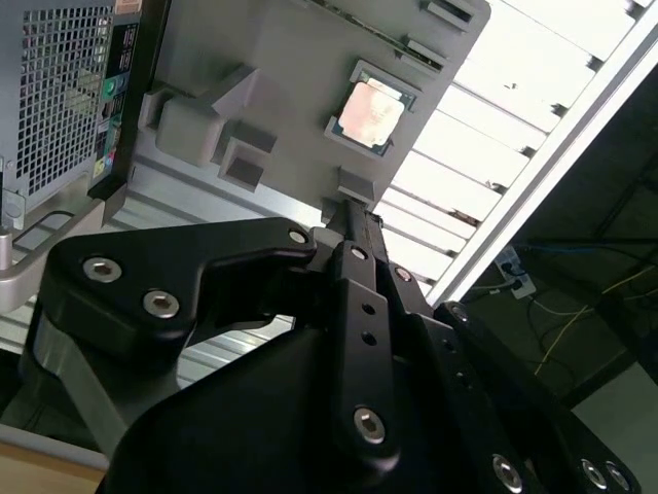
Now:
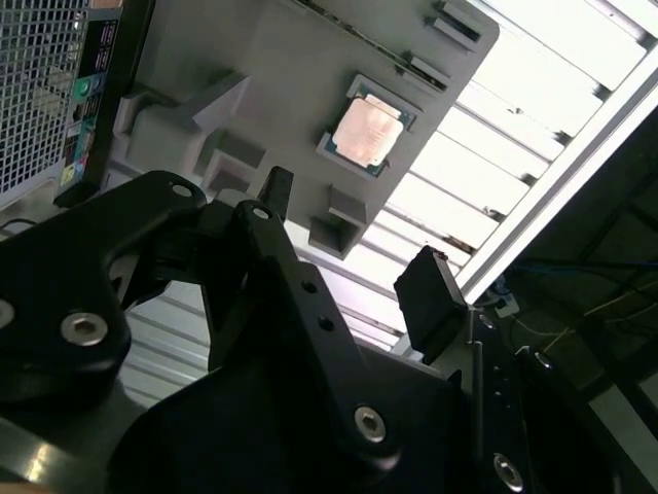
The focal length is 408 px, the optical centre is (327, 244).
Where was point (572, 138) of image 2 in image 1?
[567, 109]
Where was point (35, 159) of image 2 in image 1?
[69, 155]
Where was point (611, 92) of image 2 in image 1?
[603, 62]
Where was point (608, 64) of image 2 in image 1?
[598, 32]
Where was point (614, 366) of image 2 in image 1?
[634, 343]
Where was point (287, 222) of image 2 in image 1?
[301, 204]
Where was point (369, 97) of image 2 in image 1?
[371, 81]
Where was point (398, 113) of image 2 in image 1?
[399, 95]
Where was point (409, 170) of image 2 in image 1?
[412, 148]
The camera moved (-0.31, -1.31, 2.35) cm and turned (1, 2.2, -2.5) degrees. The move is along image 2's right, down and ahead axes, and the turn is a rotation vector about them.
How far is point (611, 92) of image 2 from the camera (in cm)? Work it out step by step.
Match in image 1: (603, 62)
Lens distortion: small
Corrected for the turn = (603, 62) rotated by (-1, -2.2, 2.5) degrees = (586, 86)
Shift in x = 586 - 611 = -25 px
Pixels from centre = 586 - 327 = 259 px
Depth = (focal length * move right - pixels from centre * move ahead) / shift = (408 * (-0.31) - 259 * 2.35) / (-25) = (-126.48 - 608.65) / (-25) = -735.13 / (-25) = 29.4 cm
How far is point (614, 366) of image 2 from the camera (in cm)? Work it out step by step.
Match in image 1: (634, 343)
Lens distortion: small
Corrected for the turn = (634, 343) rotated by (-1, -2.2, 2.5) degrees = (607, 360)
Shift in x = 607 - 614 = -7 px, too small to triangulate
Depth ≈ 128.0 cm
